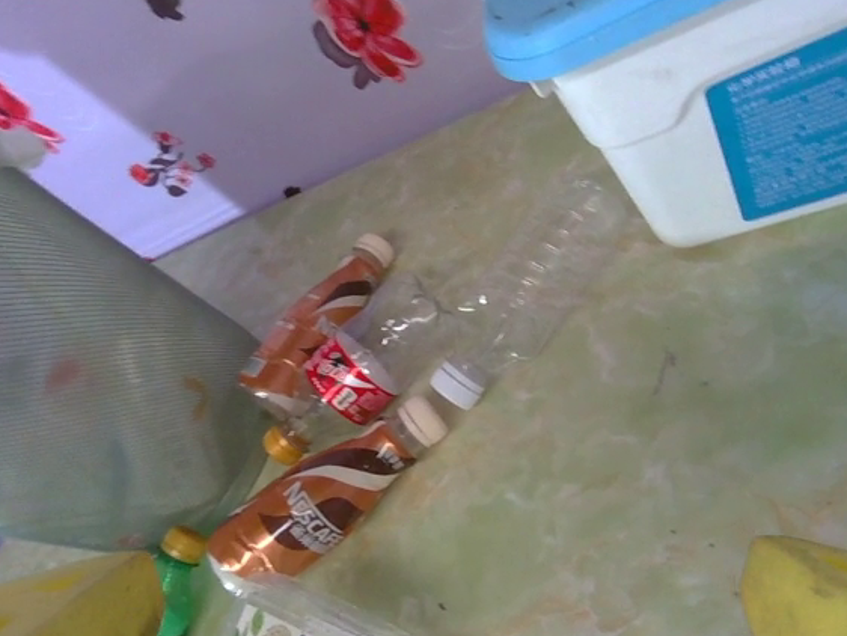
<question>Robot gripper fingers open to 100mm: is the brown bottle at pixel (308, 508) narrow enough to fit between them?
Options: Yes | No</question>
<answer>Yes</answer>
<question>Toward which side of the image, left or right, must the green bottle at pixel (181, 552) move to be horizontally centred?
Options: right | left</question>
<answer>right</answer>
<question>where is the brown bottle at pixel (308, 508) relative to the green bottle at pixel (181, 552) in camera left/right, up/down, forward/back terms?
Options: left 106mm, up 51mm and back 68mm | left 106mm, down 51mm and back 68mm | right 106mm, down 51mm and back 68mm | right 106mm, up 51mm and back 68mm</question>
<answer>right 106mm, up 51mm and back 68mm</answer>
